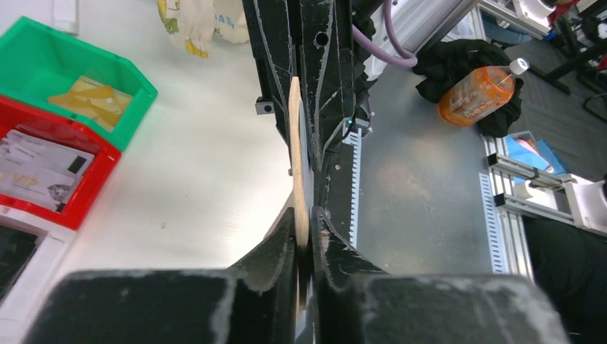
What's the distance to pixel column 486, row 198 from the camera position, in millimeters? about 742mm
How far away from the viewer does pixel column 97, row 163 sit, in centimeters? about 41.4cm
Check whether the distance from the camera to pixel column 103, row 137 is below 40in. yep
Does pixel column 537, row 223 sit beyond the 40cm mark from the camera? yep
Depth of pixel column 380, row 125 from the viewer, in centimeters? about 70.1cm
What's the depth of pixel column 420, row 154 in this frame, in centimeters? about 71.4cm
